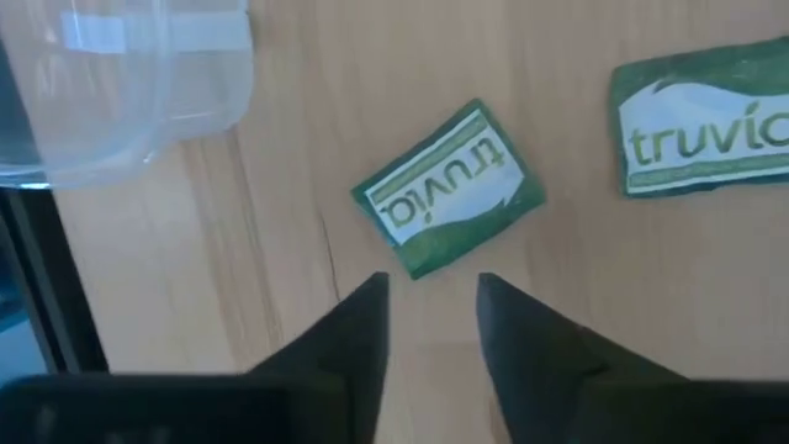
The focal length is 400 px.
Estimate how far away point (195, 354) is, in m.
0.161
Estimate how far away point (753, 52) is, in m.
0.100
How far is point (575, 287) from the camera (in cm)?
12.2
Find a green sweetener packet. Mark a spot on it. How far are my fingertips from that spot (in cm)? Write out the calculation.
Where the fingertips would meet: at (431, 291), depth ≈ 10.9 cm
Green sweetener packet: at (459, 186), depth ≈ 12.4 cm
Ahead = object depth - fingertip depth = 12.4 - 10.9 = 1.5 cm
Right of the fingertips ≈ 1.0 cm
Down from the fingertips ≈ -3.0 cm
Total distance = √(ahead² + right² + down²) = √(1.5² + 1.0² + (-3.0)²) = 3.5 cm
